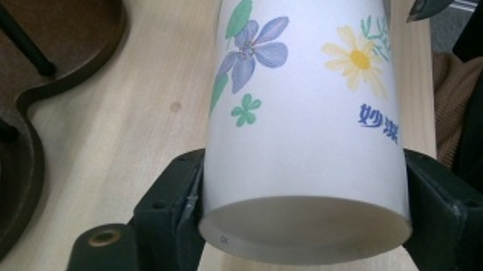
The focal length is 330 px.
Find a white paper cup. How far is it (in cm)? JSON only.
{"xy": [305, 195], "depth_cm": 6.1}
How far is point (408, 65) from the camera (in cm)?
21.6
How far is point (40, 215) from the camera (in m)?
0.150
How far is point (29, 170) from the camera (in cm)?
14.7
